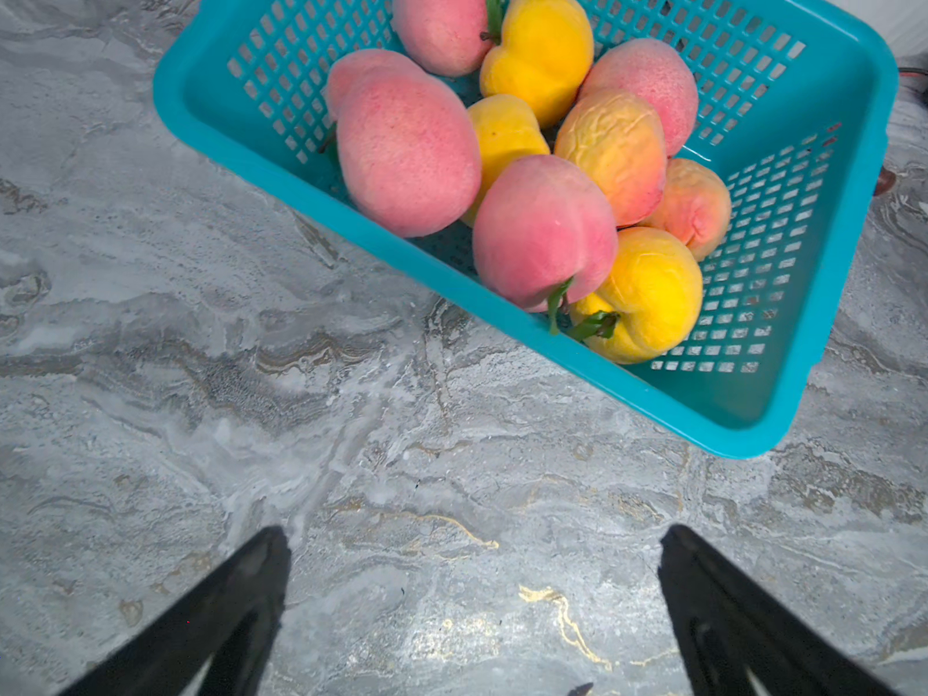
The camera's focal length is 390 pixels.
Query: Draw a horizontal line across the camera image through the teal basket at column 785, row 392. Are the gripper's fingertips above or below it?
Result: below
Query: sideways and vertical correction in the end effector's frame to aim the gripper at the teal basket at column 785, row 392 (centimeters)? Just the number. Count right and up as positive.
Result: [+14.8, -2.2]
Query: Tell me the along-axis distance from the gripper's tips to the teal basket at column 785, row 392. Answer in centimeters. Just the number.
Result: 9.1
